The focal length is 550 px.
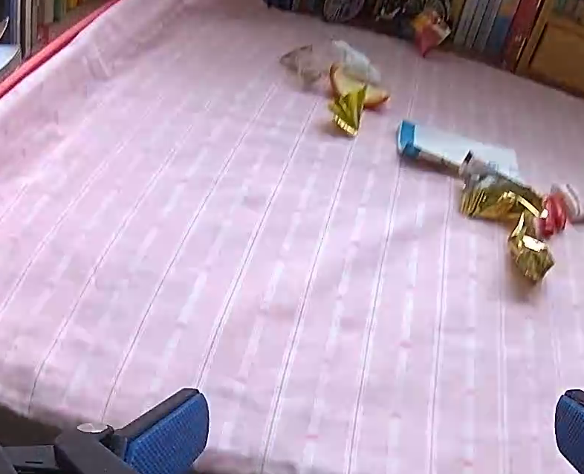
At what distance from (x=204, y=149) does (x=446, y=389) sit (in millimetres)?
257

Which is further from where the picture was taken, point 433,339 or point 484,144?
point 484,144

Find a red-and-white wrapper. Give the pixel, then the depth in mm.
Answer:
[561,212], 439 mm

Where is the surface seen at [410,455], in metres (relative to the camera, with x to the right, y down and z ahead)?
(0.061, 0.117, 0.275)

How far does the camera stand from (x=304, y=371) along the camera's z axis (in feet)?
1.005

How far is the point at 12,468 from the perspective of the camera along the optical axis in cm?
7.8

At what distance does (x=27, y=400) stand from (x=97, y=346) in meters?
0.052

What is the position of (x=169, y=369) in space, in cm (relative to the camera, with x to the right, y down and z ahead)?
(-6.9, 7.1, 29.5)

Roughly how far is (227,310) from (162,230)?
0.078 metres

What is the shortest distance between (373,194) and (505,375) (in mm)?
174

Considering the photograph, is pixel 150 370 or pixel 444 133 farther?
pixel 444 133

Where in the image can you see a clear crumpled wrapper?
[302, 62]

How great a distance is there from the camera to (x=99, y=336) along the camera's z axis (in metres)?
0.303

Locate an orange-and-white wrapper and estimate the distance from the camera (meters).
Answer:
[368,86], 0.536 meters

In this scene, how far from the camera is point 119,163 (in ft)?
1.340

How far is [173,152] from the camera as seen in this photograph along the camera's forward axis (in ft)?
1.402

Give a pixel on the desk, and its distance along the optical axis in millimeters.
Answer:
[167,253], 353 millimeters

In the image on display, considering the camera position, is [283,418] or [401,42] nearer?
[283,418]

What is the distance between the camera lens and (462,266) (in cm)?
38.4

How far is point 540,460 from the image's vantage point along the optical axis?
0.279 m

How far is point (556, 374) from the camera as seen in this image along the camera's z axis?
32.7cm

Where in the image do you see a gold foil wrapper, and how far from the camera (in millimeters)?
[498,201], 420 millimeters

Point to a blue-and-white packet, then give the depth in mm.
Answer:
(449, 153), 480 mm
